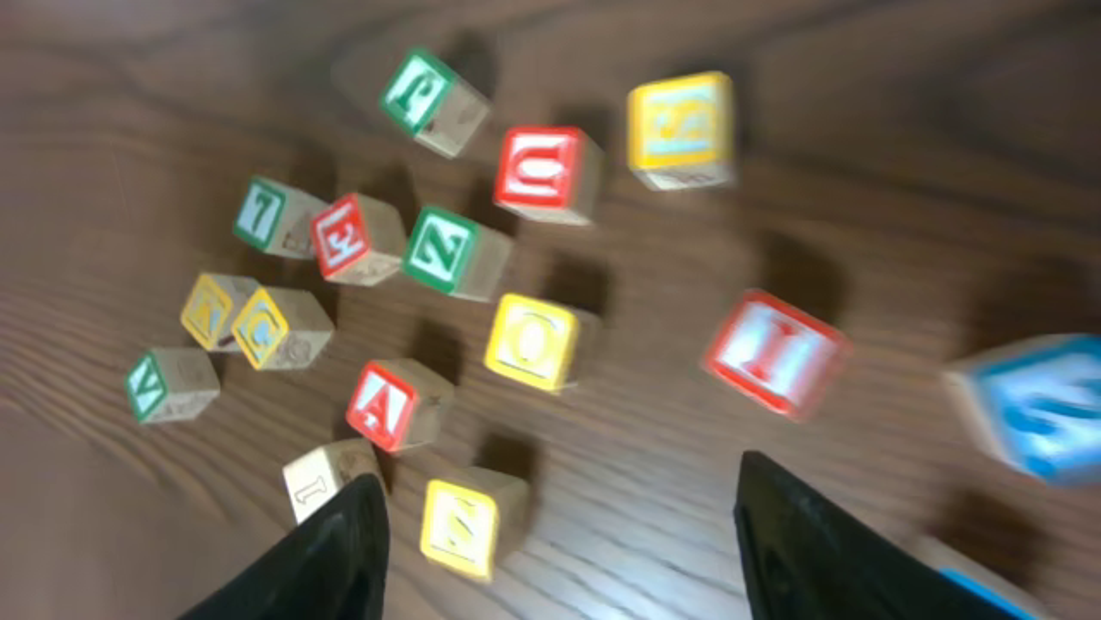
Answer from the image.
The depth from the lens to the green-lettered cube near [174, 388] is 29.2 centimeters.
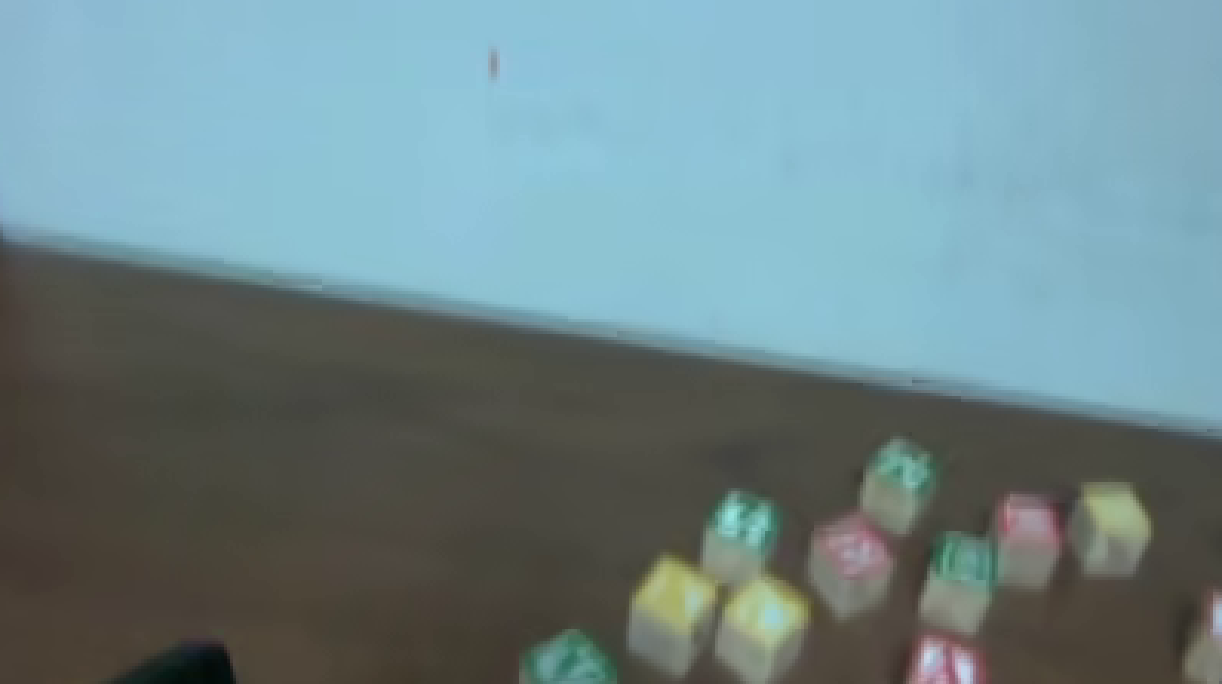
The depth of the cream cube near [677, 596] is 44.3 centimeters.
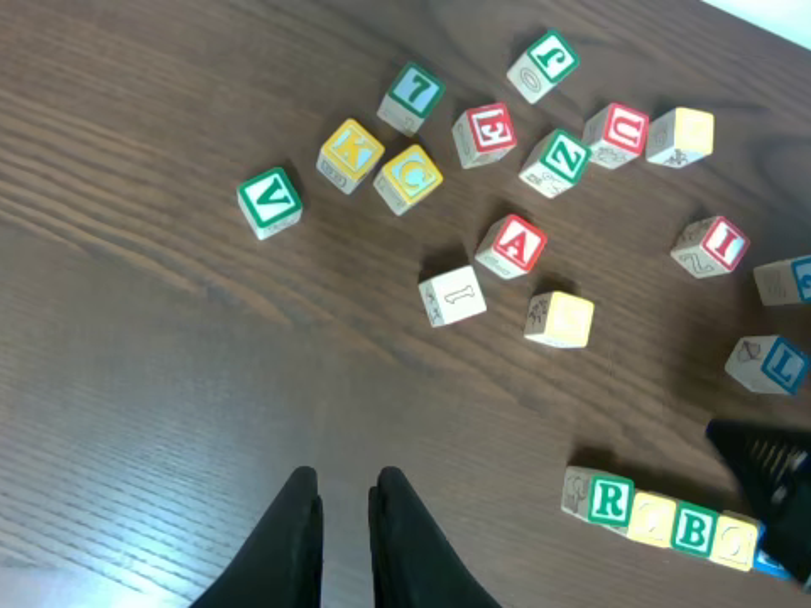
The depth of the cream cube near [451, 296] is 34.2 centimeters.
